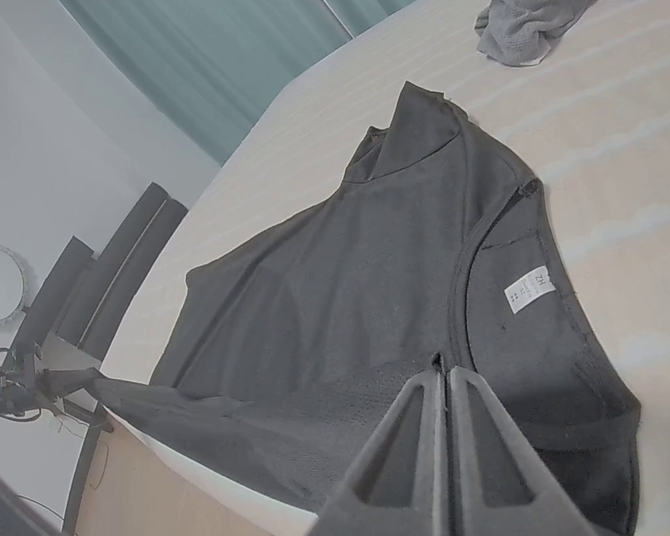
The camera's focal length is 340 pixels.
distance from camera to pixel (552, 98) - 245 millimeters
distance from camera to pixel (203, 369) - 429 millimeters
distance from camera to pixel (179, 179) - 2587 millimeters
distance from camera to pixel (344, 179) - 417 millimeters
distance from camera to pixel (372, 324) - 268 millimeters
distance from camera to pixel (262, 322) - 383 millimeters
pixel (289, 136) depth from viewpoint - 822 millimeters
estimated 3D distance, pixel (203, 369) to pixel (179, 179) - 2531 millimeters
